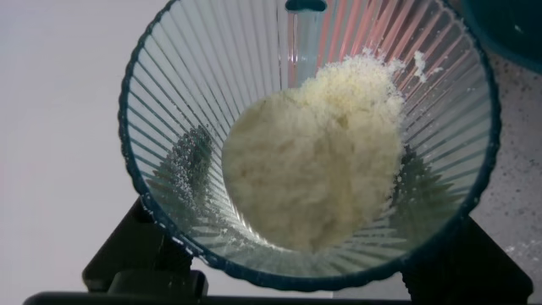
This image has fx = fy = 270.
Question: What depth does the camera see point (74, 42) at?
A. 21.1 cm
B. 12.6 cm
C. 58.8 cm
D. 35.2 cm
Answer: D

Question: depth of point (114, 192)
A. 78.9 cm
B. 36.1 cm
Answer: B

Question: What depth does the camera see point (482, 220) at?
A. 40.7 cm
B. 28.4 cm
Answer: B

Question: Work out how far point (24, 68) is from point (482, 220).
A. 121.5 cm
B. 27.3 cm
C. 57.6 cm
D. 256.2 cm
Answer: C

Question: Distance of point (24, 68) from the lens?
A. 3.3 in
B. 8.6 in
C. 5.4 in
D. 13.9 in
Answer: D

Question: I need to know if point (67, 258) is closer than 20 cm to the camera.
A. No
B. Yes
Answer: A

